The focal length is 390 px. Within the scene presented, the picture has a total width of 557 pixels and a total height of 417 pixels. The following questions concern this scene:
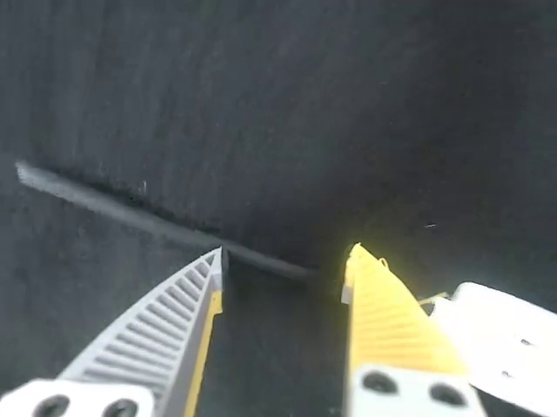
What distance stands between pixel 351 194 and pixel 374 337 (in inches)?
2.03

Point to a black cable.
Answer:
(130, 213)

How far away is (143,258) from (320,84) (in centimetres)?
7.6

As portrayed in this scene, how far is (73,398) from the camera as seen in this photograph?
0.067m

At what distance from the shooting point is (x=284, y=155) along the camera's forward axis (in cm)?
12.1

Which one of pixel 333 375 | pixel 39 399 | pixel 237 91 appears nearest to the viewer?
pixel 39 399

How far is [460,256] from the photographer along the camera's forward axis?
0.135m

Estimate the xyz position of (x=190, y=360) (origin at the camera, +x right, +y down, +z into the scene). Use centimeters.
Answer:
(-1.7, 3.4, 8.6)

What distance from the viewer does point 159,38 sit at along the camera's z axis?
109 mm

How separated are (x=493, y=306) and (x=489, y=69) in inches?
2.81

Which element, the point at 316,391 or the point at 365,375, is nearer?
the point at 365,375

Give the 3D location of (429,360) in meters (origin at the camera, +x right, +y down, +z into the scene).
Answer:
(0.032, 0.031, 0.078)

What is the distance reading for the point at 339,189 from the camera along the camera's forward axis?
4.94 inches

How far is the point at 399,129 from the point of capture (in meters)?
0.122

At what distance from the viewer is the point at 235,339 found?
0.440ft

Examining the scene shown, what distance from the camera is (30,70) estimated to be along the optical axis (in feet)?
0.354

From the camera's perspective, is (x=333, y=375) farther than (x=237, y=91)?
Yes

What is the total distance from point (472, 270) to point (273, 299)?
69 millimetres
